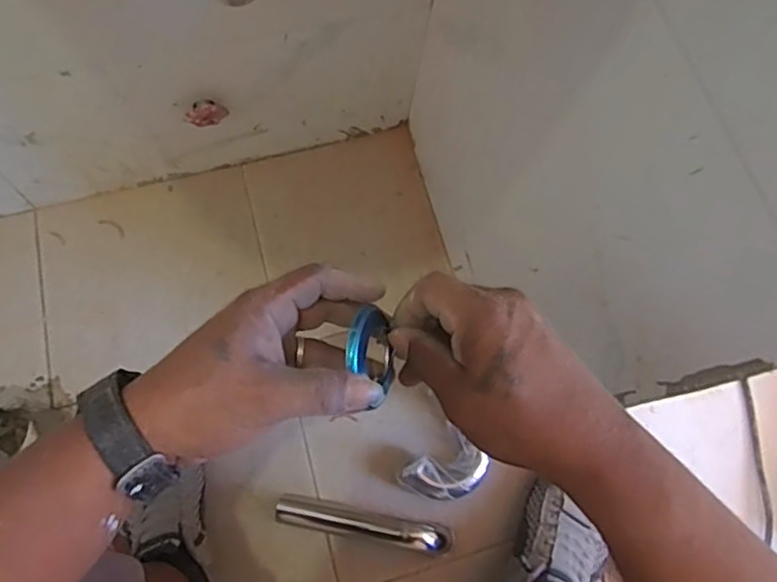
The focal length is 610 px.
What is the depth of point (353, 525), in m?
0.713
